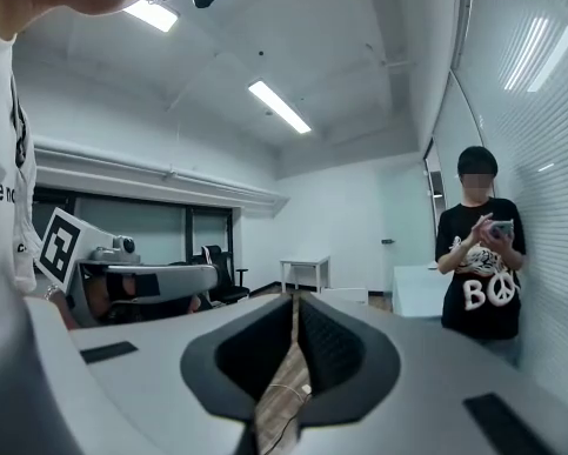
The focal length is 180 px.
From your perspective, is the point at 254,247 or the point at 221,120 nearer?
the point at 221,120

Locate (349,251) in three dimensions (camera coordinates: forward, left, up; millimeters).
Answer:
(3060, -1173, -437)

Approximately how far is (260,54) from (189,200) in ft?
7.18

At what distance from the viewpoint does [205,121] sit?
8.184 ft

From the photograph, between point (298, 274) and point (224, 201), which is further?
point (298, 274)

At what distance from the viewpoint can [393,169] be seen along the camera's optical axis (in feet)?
8.49

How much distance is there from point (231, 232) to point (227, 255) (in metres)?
0.45

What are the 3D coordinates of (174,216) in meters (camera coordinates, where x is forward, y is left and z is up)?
(2.514, 1.682, 0.133)

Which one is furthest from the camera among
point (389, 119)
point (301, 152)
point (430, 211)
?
point (301, 152)

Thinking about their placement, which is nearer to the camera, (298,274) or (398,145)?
(398,145)

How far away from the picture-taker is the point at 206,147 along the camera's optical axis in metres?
2.56

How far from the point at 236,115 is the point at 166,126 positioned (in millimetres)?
1179

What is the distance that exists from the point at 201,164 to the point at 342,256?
112.96 inches

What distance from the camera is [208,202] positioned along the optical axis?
273.5 centimetres

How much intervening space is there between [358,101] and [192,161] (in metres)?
2.88

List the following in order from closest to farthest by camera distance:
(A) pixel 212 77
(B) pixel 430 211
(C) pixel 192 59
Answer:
1. (C) pixel 192 59
2. (A) pixel 212 77
3. (B) pixel 430 211

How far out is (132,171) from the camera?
156.1cm

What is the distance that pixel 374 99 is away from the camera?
2303 mm

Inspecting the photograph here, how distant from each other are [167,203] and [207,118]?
1.54 m

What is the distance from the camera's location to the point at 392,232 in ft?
8.61

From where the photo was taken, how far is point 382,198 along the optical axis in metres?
2.71

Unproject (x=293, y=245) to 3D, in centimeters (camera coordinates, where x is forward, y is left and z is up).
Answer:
(374.2, -19.7, -37.5)

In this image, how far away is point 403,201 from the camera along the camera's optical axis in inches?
98.55
